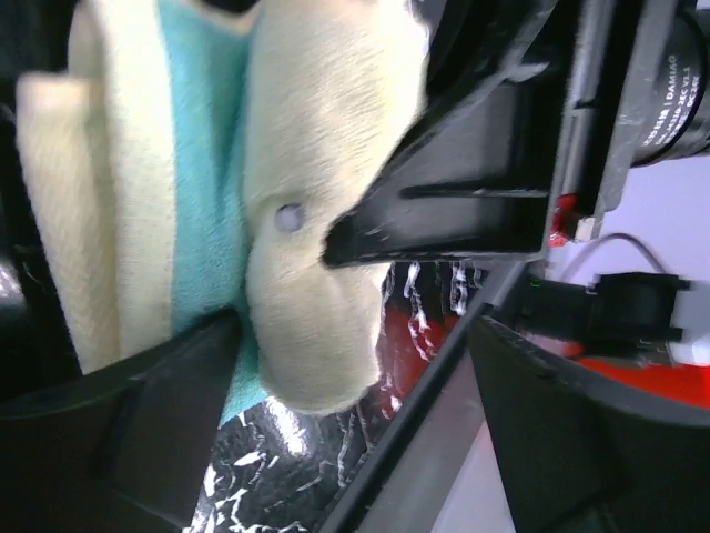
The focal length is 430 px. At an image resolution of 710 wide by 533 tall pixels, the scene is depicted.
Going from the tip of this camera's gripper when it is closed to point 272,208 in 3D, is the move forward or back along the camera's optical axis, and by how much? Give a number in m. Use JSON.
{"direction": "back", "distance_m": 0.026}

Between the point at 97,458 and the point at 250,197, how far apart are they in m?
0.08

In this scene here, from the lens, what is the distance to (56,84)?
0.328ft

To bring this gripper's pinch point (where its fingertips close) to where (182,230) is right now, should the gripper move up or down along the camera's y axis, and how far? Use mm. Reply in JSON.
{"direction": "up", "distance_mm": 30}

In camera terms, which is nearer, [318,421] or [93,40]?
[93,40]

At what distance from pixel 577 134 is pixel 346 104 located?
0.08 metres

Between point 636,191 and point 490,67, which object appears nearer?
point 490,67

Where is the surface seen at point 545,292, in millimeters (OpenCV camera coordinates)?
(196, 23, 448)

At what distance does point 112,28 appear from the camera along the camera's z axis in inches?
3.97

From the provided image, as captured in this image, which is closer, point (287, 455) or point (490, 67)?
point (490, 67)

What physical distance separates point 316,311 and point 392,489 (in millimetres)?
216

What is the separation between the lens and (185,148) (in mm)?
116

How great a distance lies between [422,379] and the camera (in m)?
0.31

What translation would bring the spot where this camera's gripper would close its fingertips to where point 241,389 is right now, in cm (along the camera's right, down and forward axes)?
(-3.8, 2.1, -0.1)

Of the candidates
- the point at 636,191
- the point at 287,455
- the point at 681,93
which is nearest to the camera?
the point at 681,93

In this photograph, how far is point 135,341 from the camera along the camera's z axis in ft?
0.39

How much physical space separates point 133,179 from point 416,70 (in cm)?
7.9

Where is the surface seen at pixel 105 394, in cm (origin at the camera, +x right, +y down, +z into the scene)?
(-4.5, 2.2, 7.7)

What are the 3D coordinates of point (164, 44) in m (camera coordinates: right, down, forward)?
(-0.049, -0.057, 0.109)

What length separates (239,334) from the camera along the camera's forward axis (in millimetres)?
147

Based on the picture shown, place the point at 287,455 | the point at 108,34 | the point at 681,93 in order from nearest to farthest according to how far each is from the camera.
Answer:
the point at 108,34
the point at 681,93
the point at 287,455

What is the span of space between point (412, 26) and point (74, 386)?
113 mm

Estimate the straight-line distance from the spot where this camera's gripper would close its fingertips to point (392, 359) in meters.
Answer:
0.13

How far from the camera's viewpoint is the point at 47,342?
11.2 cm

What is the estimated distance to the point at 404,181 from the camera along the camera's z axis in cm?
13.8

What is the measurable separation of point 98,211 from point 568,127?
0.14 m

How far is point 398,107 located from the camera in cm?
11.7
